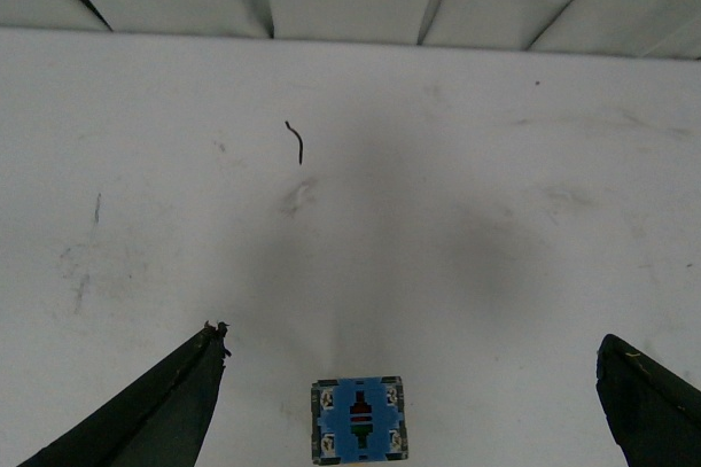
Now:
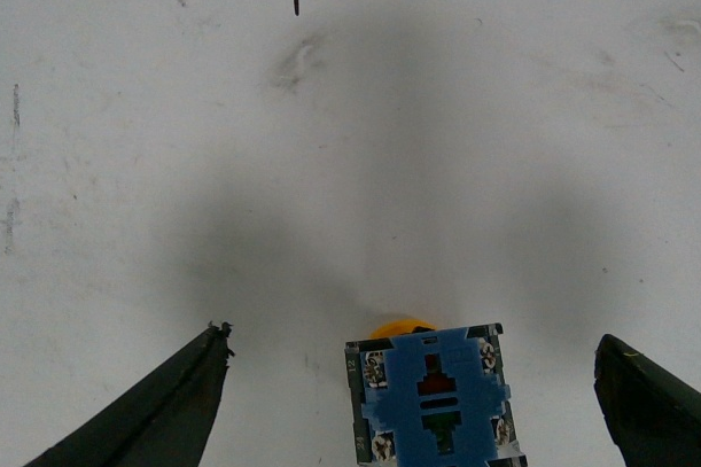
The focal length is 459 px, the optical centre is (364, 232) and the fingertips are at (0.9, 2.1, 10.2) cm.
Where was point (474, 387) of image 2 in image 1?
[381, 411]
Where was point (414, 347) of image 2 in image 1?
[350, 386]
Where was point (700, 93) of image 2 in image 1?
[568, 241]
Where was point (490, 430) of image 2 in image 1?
[388, 437]
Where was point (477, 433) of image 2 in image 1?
[381, 437]
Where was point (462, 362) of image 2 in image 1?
[376, 396]
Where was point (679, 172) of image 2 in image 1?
[552, 294]
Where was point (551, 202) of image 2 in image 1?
[462, 308]
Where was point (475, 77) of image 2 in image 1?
[418, 217]
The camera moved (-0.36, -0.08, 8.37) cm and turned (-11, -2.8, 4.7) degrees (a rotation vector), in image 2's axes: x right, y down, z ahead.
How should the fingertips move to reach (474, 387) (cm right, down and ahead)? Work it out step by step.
Match in image 1: (381, 411)
Lens distortion: small
Corrected for the turn = (381, 411) rotated by (11, 2.8, -4.7) degrees = (412, 313)
Disparity in y = 313 - 387 = -74 px
Pixels from centre = 313 - 232 = 81 px
Depth = (focal length × move down - pixels from centre × move ahead) / disparity = (459 × (-0.08) - 81 × 8.37) / (-74) = (-36.72 - 677.97) / (-74) = -714.69 / (-74) = 9.7 cm
Right of the camera = (x - centre x) × depth / focal length = (474 - 364) × 9.7 / 459 = 2.3 cm
Down from the camera = (y - centre y) × depth / focal length = (387 - 232) × 9.7 / 459 = 3.3 cm
Offset = (right, down, depth) - fingertips = (2.3, 3.3, 9.7) - (0.9, 2.1, 10.2) = (1.4, 1.2, -0.5) cm
Would the fingertips close on that exact spot? yes
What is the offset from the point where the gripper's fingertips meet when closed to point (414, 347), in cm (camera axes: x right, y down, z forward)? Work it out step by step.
Match in image 1: (350, 386)
Lens distortion: small
Corrected for the turn = (350, 386) rotated by (11, 2.8, -4.7) degrees = (381, 293)
Disparity in y = 293 - 347 = -54 px
Pixels from centre = 293 - 232 = 61 px
Depth = (focal length × move down - pixels from centre × move ahead) / disparity = (459 × (-0.08) - 61 × 8.37) / (-54) = (-36.72 - 510.57) / (-54) = -547.29 / (-54) = 10.1 cm
Right of the camera = (x - centre x) × depth / focal length = (414 - 364) × 10.1 / 459 = 1.1 cm
Down from the camera = (y - centre y) × depth / focal length = (347 - 232) × 10.1 / 459 = 2.5 cm
Offset = (right, down, depth) - fingertips = (1.1, 2.5, 10.1) - (0.9, 2.1, 10.2) = (0.2, 0.4, -0.1) cm
Would the fingertips close on that exact spot? yes
